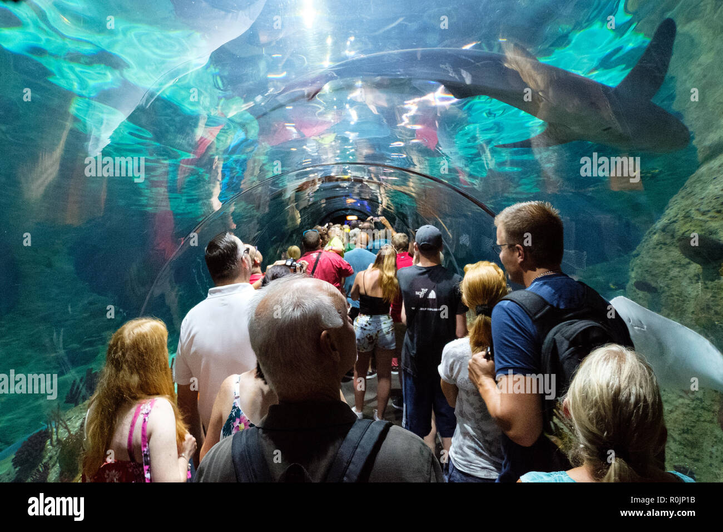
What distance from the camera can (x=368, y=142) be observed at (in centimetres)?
642

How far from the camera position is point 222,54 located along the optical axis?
134 inches

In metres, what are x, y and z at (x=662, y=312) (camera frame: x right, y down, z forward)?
(3.02, 0.47, 3.82)

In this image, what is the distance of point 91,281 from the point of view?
4.06m

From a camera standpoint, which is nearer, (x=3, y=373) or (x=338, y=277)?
(x=3, y=373)

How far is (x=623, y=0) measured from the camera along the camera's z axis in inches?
109

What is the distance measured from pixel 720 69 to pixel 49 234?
5706 millimetres

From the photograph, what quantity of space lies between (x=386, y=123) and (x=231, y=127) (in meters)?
2.15

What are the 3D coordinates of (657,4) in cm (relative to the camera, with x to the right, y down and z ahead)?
(216, -191, 278)

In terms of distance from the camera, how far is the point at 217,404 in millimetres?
1911

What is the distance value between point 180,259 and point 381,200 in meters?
7.80

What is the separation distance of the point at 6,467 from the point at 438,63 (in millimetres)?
5339

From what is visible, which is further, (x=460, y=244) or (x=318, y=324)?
(x=460, y=244)

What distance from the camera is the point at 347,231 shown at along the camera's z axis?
53.3 ft

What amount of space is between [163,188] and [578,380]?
4991 millimetres

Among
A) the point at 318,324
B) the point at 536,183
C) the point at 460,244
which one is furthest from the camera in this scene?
the point at 460,244

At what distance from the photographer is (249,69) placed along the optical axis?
3643 millimetres

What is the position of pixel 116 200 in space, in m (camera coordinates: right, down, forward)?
(-2.67, -0.71, 4.14)

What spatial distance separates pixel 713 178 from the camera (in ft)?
11.1

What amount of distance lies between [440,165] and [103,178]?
4747 mm
